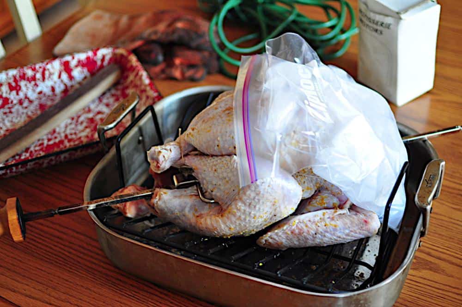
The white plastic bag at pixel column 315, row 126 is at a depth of 910 mm.
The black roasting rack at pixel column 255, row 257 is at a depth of 979 mm.
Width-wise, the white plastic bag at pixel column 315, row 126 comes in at 230 mm.
